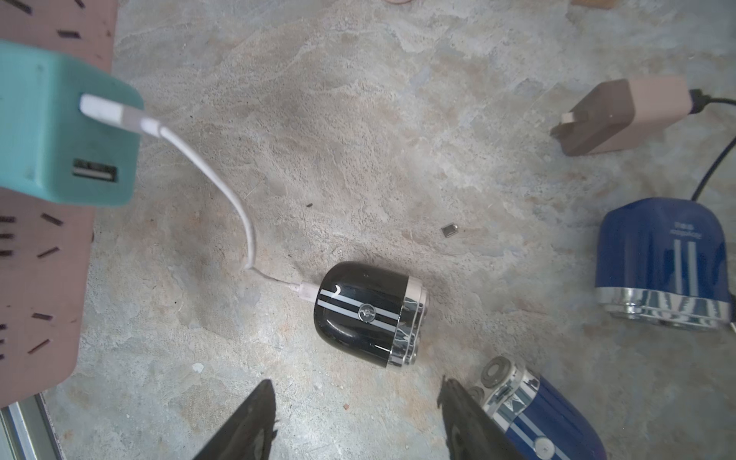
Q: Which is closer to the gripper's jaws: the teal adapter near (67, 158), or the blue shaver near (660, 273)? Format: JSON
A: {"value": "teal adapter"}
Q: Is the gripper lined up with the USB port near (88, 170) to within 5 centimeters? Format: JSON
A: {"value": false}
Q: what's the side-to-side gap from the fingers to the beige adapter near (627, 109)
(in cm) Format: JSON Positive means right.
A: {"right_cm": 15.4}
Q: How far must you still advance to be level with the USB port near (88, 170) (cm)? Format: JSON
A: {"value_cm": 3.5}
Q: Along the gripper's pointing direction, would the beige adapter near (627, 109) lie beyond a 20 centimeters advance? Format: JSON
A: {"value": false}
